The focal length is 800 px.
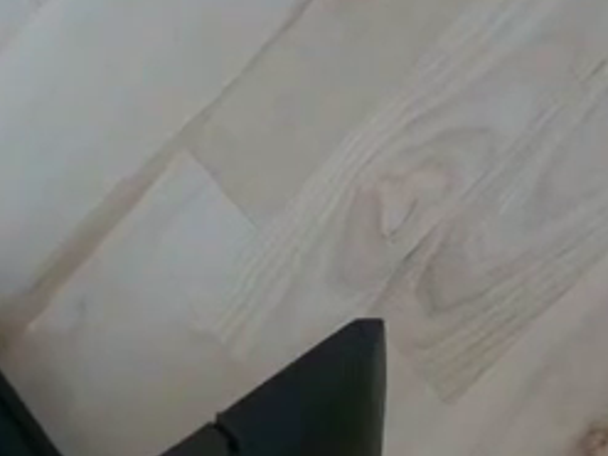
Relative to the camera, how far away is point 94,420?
0.33m

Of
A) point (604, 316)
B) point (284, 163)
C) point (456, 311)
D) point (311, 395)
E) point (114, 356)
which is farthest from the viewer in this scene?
point (114, 356)

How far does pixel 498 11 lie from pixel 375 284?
105mm

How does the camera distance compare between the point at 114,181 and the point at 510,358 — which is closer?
the point at 510,358

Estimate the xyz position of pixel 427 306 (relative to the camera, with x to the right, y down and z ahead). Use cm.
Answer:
(4.3, 2.7, 27.2)

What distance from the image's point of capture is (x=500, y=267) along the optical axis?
0.859ft

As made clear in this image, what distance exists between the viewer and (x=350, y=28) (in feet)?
0.96

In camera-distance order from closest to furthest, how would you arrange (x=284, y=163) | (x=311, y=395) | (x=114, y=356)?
(x=311, y=395) < (x=284, y=163) < (x=114, y=356)

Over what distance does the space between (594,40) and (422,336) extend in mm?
116

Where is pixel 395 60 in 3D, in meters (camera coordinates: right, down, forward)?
(0.033, -0.060, 0.284)

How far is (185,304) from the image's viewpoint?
1.025ft

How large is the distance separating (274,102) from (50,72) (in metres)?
0.10

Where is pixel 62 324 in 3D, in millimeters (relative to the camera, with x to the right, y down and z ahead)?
(-91, 37, 335)

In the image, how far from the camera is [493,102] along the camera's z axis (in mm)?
267

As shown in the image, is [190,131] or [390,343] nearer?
[390,343]

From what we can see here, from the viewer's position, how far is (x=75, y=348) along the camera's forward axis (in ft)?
1.09

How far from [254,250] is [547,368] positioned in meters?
0.12

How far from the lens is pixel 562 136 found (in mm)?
256

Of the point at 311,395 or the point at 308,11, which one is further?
the point at 308,11

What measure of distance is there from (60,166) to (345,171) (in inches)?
4.80

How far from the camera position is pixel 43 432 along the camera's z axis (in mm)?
328

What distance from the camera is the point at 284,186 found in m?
0.30

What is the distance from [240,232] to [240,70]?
0.06m
